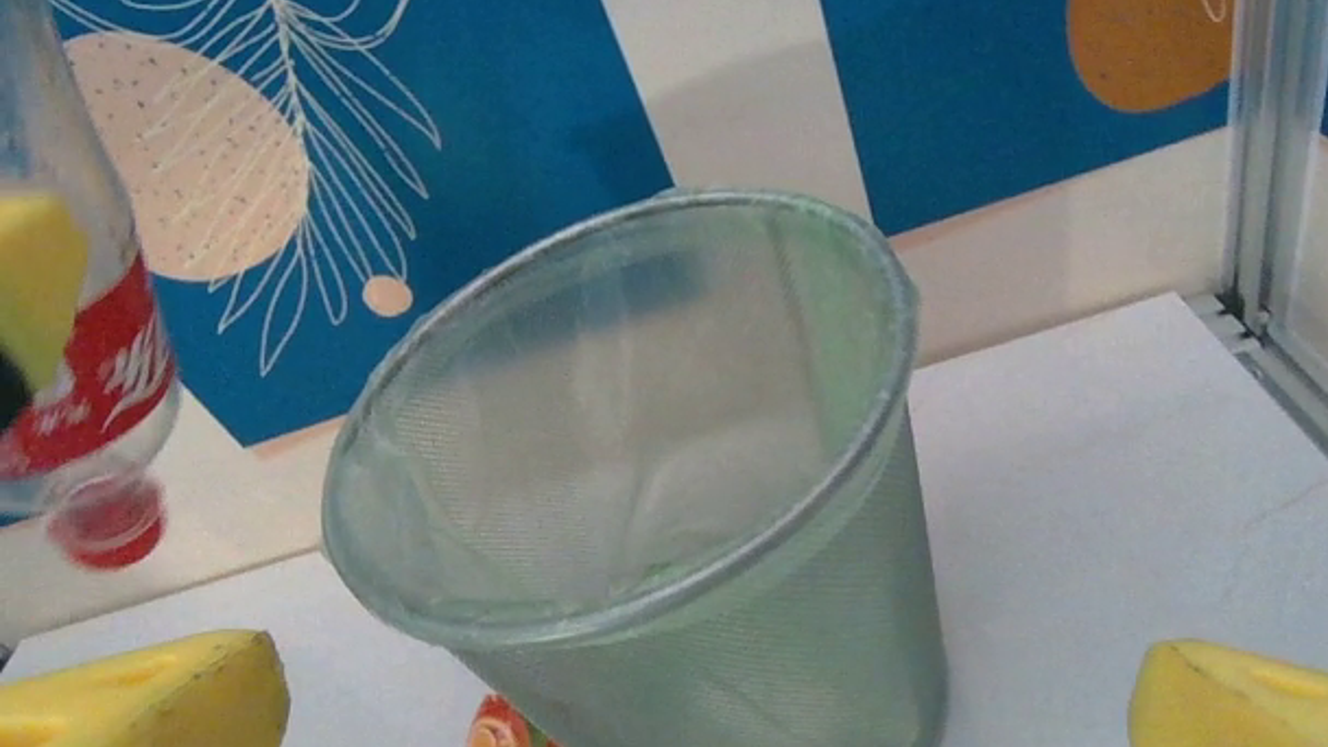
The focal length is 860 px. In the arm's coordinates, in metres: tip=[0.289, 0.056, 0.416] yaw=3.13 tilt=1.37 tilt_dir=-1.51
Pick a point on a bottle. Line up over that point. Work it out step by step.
Bottle: at (79, 448)
Spot straight below the gripper: below the image
Gap right in the image ≈ -0.166 m
Gap up in the image ≈ 0.097 m
Image right, in the arm's axes = (cos(yaw), sin(yaw)) = (cos(3.13), sin(3.13)) = (-1.000, 0.012)
Image up, in the arm's axes = (-sin(yaw), cos(yaw)) = (-0.012, -1.000)
Move = gap right × image right + gap up × image up = -0.166 × (-1.000, 0.012) + 0.097 × (-0.012, -1.000) = (0.165, -0.099) m
Target = tip + move = (0.289, 0.056) + (0.165, -0.099) = (0.454, -0.043) m
Distance to move = √(0.165² + (-0.099)²) = 0.192 m
Already lined up (within 0.02 m)? 0.192 ≥ 0.02, so no
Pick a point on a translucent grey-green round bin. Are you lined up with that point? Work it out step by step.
Translucent grey-green round bin: at (623, 479)
Spot straight below the gripper: below the image
Gap right in the image ≈ -0.145 m
Gap up in the image ≈ 0.320 m
Image right, in the arm's axes = (cos(yaw), sin(yaw)) = (cos(3.13), sin(3.13)) = (-1.000, 0.012)
Image up, in the arm's axes = (-sin(yaw), cos(yaw)) = (-0.012, -1.000)
Move = gap right × image right + gap up × image up = -0.145 × (-1.000, 0.012) + 0.320 × (-0.012, -1.000) = (0.141, -0.322) m
Target = tip + move = (0.289, 0.056) + (0.141, -0.322) = (0.430, -0.266) m
Distance to move = √(0.141² + (-0.322)²) = 0.352 m
Lined up (within 0.02 m)? 0.352 ≥ 0.02, so no
